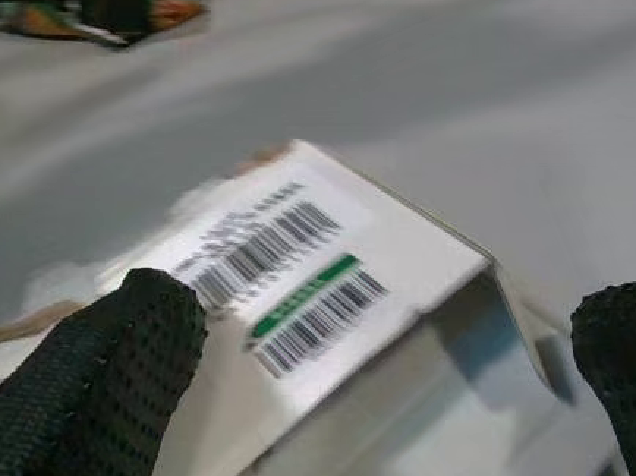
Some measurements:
The camera depth at pixel [2, 153] is 21.8 centimetres.
From where the picture was taken, pixel [144, 13] is about 27.8 centimetres away.
Looking through the camera, pixel [496, 112] is about 19.4 centimetres away.
The estimated depth of pixel [115, 154] from the camera is 20.3 centimetres.
Pixel [115, 154] and pixel [258, 72] are 6.8 centimetres apart.
In the real scene, pixel [305, 340] and pixel [496, 112] are separated by 11.9 centimetres, point to point.
The depth offset of pixel [258, 72] relative to pixel [305, 340] is 12.7 centimetres.
The distance between the lens and pixel [147, 469] is 8.2 centimetres.
